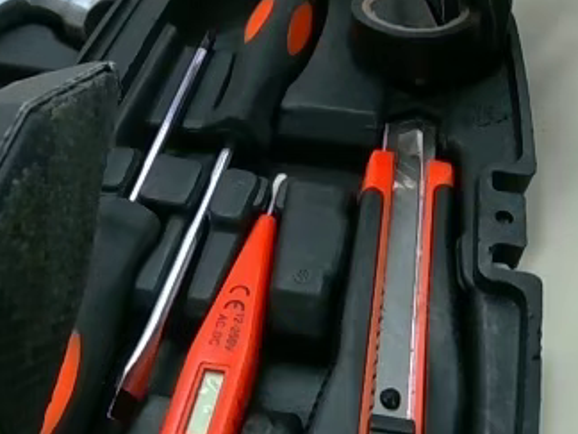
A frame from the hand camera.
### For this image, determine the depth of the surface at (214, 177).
Maybe 9.2 inches.

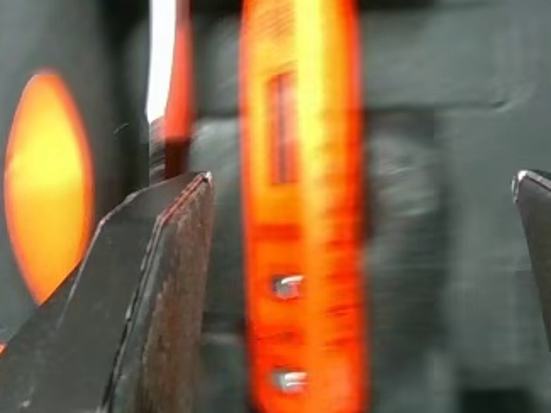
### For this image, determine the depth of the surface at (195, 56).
Maybe 4.6 inches.

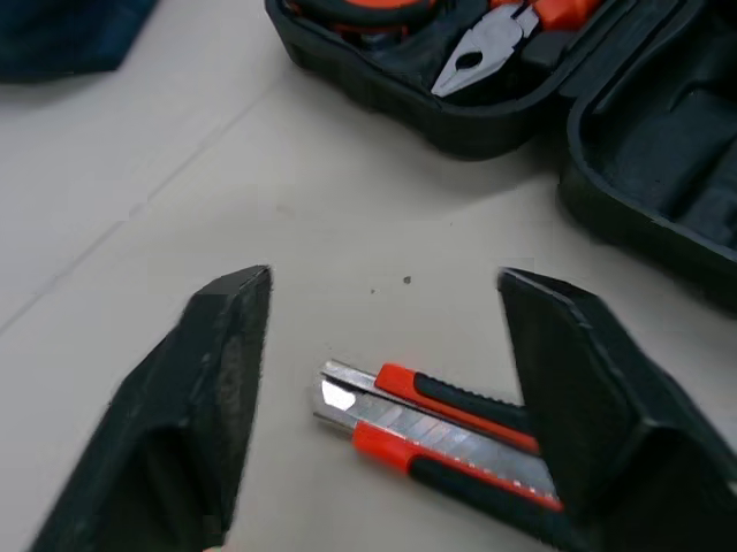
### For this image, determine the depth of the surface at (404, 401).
Maybe 5.6 inches.

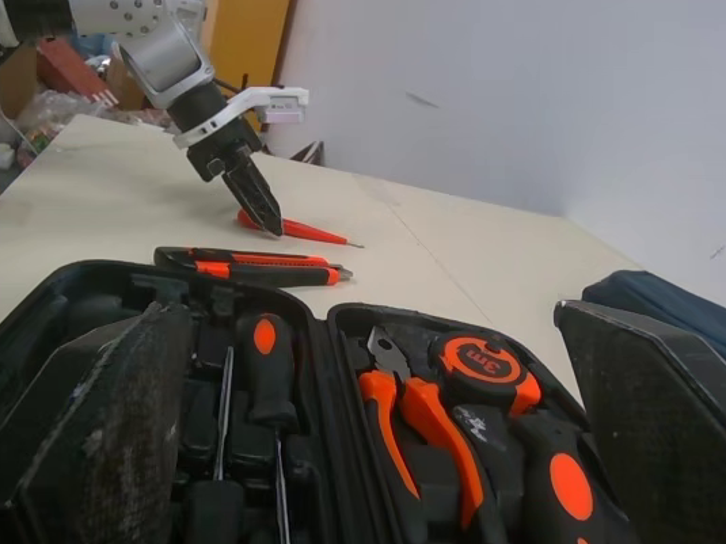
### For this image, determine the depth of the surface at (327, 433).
Maybe 8.8 inches.

